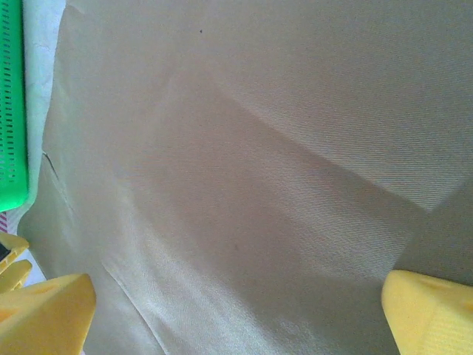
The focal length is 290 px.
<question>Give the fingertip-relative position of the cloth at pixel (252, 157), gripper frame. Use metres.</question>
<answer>right 0.007, up 0.022 and forward 0.057</answer>
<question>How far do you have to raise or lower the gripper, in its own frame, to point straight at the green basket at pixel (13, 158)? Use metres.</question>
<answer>down 0.073</answer>
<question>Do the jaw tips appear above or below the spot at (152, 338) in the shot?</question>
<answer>above</answer>
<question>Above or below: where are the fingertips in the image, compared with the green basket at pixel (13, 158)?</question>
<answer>below</answer>
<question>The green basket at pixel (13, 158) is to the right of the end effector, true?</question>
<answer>no</answer>
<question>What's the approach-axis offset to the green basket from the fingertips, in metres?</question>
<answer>0.287</answer>
